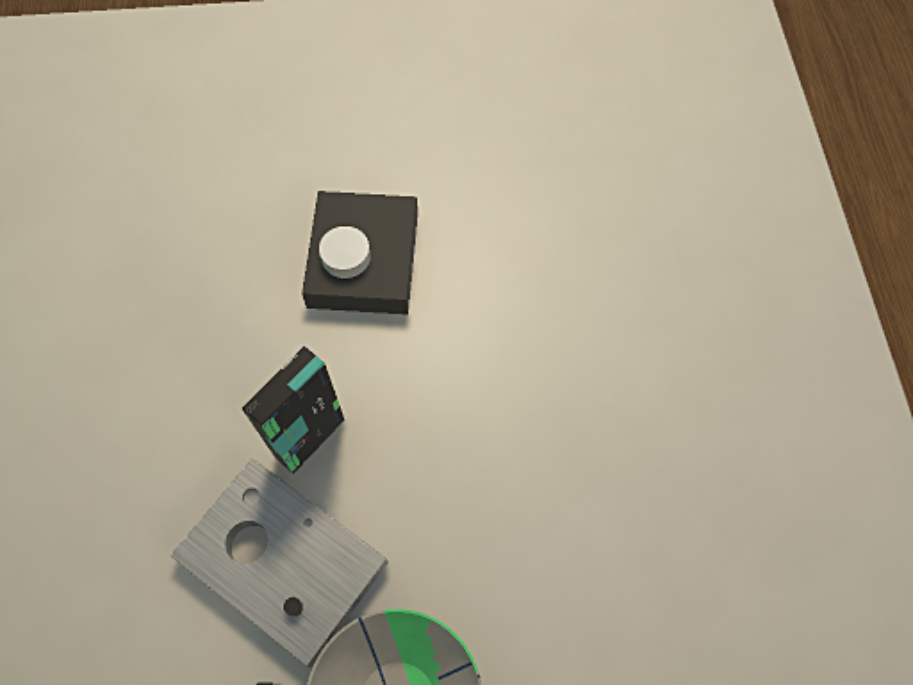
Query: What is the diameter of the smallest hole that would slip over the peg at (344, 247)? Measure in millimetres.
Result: Approx. 35 mm
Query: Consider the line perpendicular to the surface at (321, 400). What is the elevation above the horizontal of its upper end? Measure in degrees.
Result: Approx. 0 degrees
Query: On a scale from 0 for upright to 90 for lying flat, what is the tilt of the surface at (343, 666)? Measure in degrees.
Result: Approx. 39 degrees
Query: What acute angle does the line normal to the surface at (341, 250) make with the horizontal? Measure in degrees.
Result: Approx. 90 degrees
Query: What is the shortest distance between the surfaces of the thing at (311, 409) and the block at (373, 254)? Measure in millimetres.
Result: Approx. 72 mm
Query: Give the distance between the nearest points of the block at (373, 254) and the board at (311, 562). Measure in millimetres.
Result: Approx. 118 mm
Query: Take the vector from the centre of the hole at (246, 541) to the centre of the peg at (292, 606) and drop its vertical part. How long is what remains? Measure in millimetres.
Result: Approx. 51 mm
